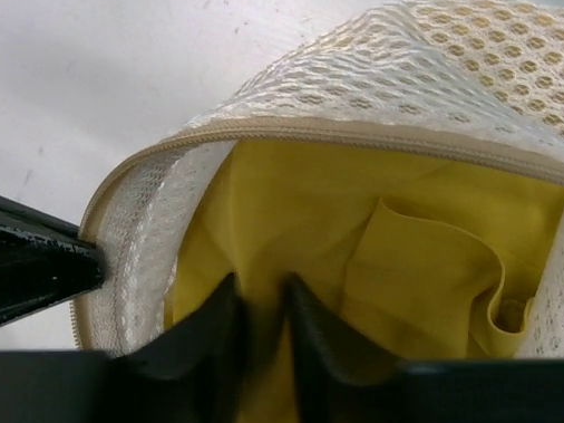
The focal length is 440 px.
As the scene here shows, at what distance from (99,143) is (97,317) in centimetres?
18.6

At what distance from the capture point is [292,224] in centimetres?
12.8

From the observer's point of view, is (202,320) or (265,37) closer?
(202,320)

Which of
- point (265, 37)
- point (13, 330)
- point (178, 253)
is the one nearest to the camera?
point (178, 253)

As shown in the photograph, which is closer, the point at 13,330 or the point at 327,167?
the point at 327,167

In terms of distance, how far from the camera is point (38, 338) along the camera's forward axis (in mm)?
313

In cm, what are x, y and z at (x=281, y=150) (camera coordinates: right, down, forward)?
(0.0, -1.7, 12.3)

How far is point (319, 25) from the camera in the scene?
0.23 m

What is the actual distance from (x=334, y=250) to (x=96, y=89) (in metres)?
0.22

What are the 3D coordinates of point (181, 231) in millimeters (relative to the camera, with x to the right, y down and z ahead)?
(-30, 6, 129)

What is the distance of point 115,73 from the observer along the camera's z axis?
0.28 m

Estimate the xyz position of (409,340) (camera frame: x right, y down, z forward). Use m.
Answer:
(0.039, 0.040, 0.135)

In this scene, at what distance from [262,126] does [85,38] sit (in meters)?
0.25

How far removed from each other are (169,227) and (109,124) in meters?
0.18

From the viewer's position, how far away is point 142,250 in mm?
124

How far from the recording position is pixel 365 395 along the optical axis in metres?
0.04

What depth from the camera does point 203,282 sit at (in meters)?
0.13

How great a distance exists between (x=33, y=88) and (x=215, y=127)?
0.28m

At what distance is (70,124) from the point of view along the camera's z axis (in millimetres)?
293

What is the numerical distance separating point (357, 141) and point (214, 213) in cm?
5.7

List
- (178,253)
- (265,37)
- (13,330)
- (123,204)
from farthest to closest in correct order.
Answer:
1. (13,330)
2. (265,37)
3. (178,253)
4. (123,204)

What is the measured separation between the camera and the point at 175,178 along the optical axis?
4.58 inches

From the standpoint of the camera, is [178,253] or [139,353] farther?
[178,253]
